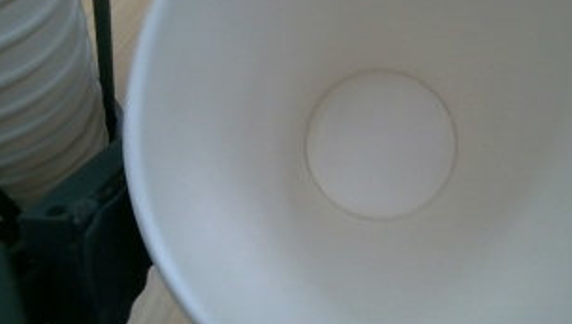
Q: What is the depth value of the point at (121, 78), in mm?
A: The depth is 259 mm.
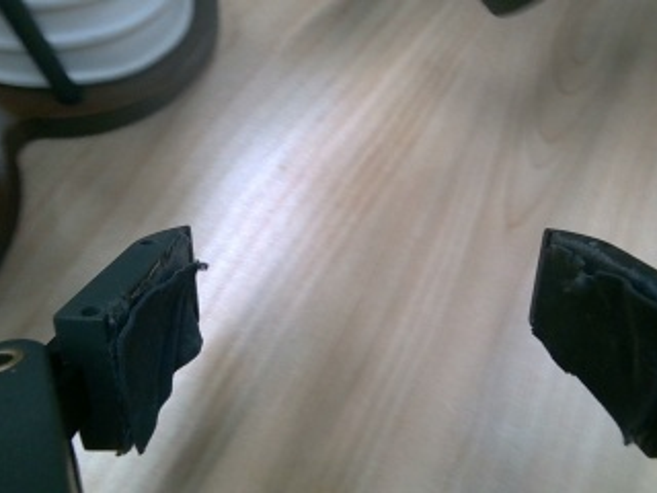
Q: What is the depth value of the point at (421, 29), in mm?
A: The depth is 194 mm.
